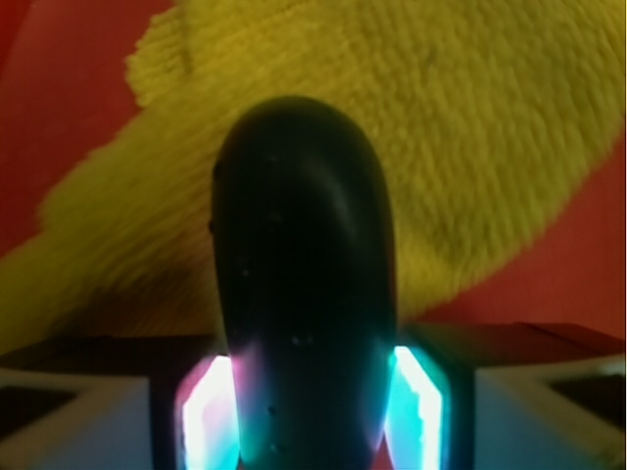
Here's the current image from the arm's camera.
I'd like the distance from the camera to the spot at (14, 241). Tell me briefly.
Maybe 100 millimeters.

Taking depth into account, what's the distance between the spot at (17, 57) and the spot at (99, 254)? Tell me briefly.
roughly 69 millimeters

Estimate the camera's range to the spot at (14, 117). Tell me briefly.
94 millimeters from the camera.

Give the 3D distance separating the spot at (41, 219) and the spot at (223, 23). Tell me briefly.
Straight line: 83 millimeters.

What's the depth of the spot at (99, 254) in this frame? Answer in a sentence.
The depth is 96 millimeters.

